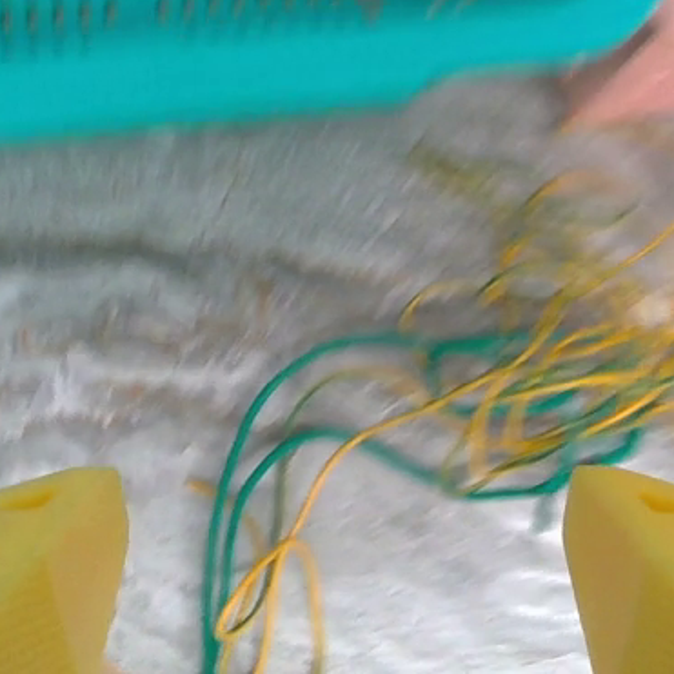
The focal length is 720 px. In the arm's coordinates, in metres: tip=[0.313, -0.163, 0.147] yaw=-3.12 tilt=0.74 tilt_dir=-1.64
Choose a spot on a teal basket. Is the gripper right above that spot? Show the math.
Teal basket: at (108, 75)
Where the gripper would land: (307, 475)
Offset right in the image ~ -0.042 m
Offset up in the image ~ 0.075 m
Image right, in the arm's axes = (cos(yaw), sin(yaw)) = (cos(-3.12), sin(-3.12)) = (-1.000, -0.022)
Image up, in the arm's axes = (-sin(yaw), cos(yaw)) = (0.022, -1.000)
Move = offset right * image right + offset up * image up = -0.042 * (-1.000, -0.022) + 0.075 * (0.022, -1.000) = (0.044, -0.074) m
Target = tip + move = (0.313, -0.163) + (0.044, -0.074) = (0.357, -0.237) m
Length of the move = sqrt(0.044**2 + (-0.074)**2) = 0.086 m
Lined up (within 0.02 m)? 0.086 >= 0.02, so no
